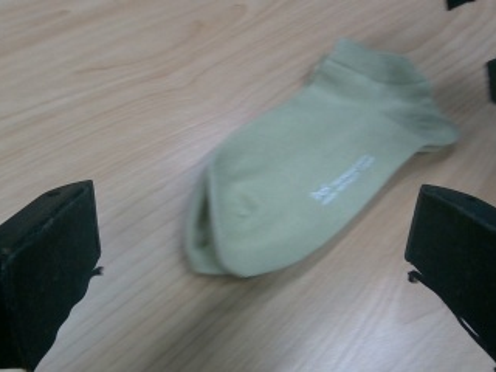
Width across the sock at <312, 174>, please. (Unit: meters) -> about 0.078 m
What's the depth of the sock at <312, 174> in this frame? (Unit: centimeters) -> about 19.3 cm
